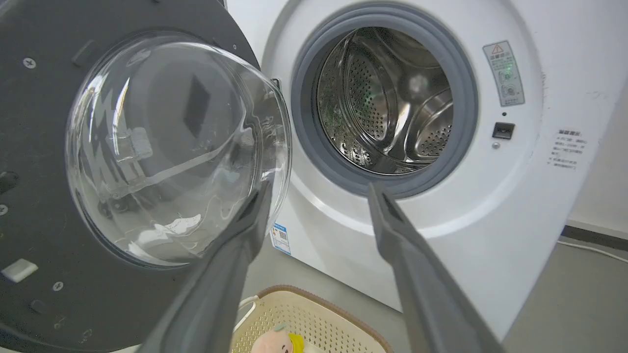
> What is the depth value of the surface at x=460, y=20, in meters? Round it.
0.30 m
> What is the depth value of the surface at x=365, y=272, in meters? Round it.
0.57 m
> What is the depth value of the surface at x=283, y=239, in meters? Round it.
0.73 m
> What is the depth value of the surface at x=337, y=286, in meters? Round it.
0.66 m
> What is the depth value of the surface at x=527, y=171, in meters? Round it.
0.30 m
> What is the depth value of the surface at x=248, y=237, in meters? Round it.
0.08 m
